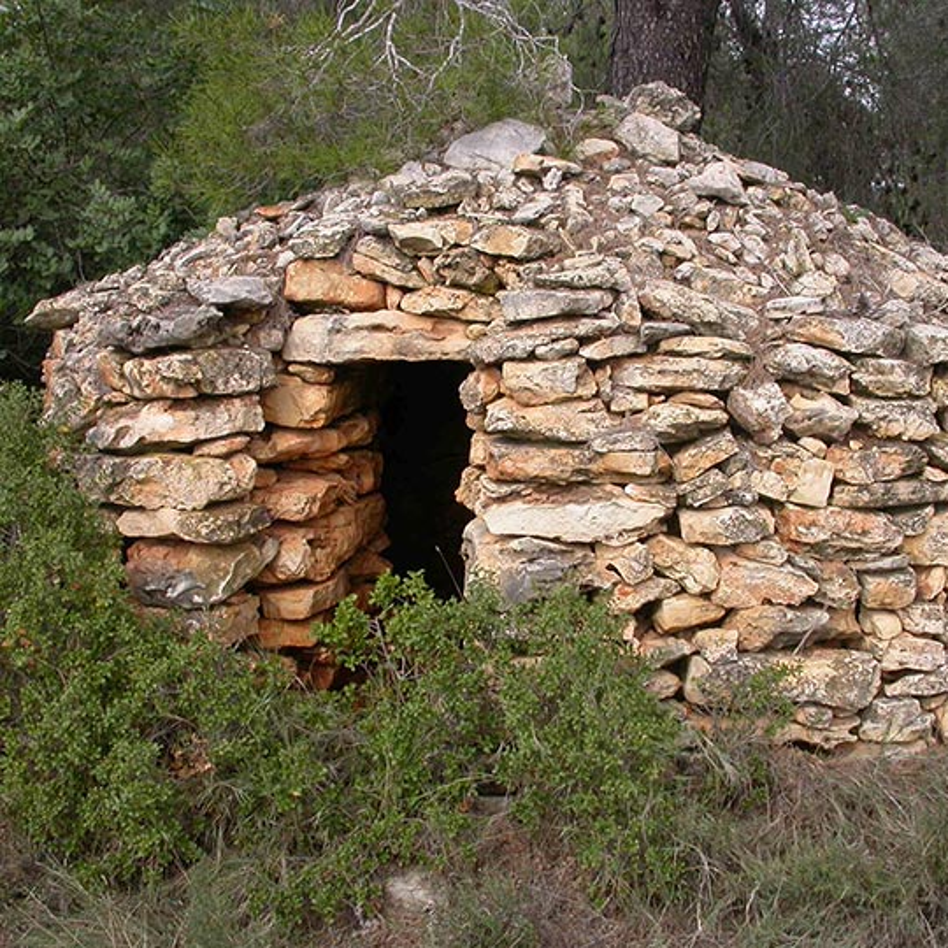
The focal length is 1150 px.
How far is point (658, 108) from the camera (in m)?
5.098
